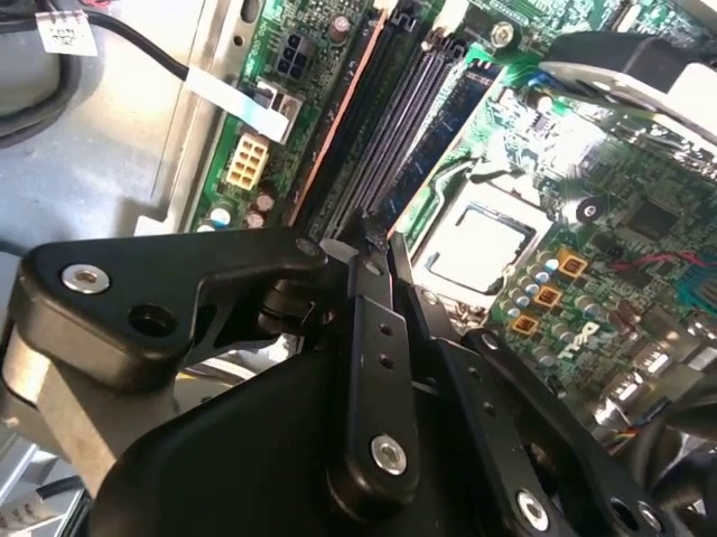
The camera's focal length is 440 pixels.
- camera-to-pixel <67, 469> minus camera-to-pixel <503, 395>? A rough figure will do. Tell me briefly.
- 0.07m more distance.
- For pixel <249, 204> and pixel <453, 21>, whose distance to the camera is larger? Answer in a sentence.
- My answer is pixel <249, 204>.
- How far is pixel <409, 57> from me, looking through this camera? A rough figure will do. Tell me briefly.
- Looks like 0.15m.
- Pixel <704, 199> closer than 0.1m to the lens?
- No.
- What distance separates pixel <528, 19> from the camera? A rough figure will do. Tell me briefly.
- 0.16m or so.
